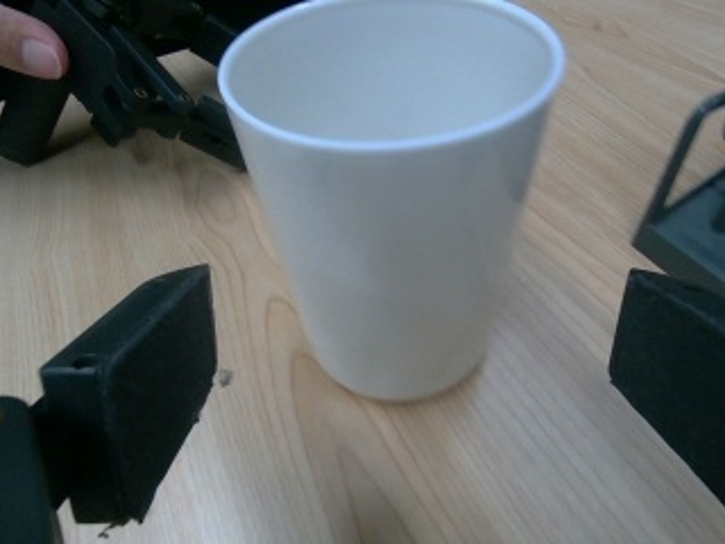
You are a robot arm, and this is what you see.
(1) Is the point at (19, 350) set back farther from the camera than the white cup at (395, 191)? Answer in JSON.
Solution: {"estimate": true}
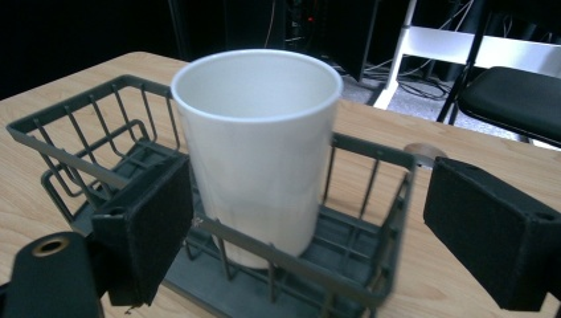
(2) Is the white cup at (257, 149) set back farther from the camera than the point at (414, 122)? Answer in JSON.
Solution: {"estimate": false}
